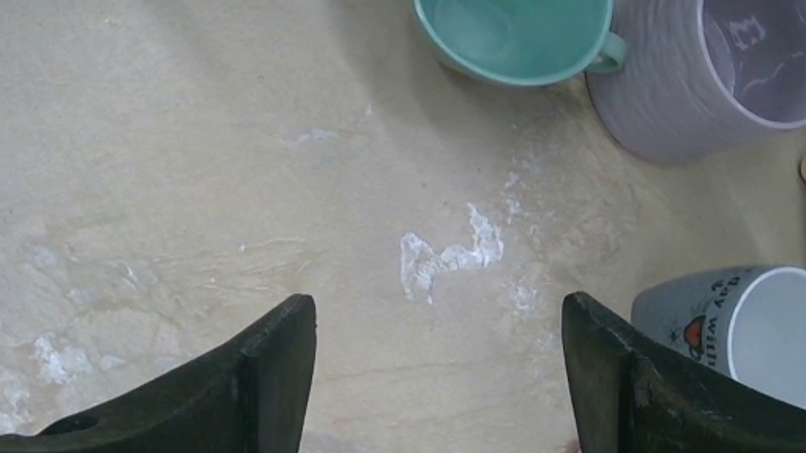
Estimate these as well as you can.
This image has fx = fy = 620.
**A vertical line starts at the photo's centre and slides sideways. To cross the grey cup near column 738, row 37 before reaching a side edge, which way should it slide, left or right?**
right

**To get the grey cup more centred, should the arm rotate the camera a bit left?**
no

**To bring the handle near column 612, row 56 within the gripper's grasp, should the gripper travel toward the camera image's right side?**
yes

